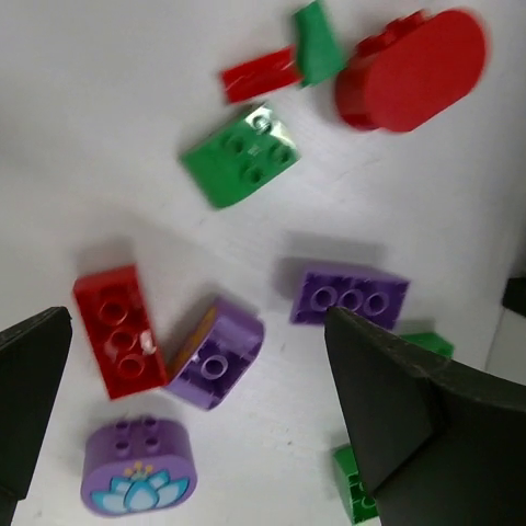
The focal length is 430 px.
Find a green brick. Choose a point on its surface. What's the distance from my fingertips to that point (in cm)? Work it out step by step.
Where the fingertips would meet: at (194, 315), depth ~ 14.9 cm
Green brick: at (248, 152), depth ~ 19.7 cm
Ahead = object depth - fingertip depth = 19.7 - 14.9 = 4.8 cm
Right of the fingertips ~ 2.3 cm
Down from the fingertips ~ -6.9 cm
Straight-line distance = sqrt(ahead**2 + right**2 + down**2) = sqrt(4.8**2 + 2.3**2 + (-6.9)**2) = 8.7 cm
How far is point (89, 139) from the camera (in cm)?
20.0
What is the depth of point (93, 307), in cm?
20.8
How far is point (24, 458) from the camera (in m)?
0.12
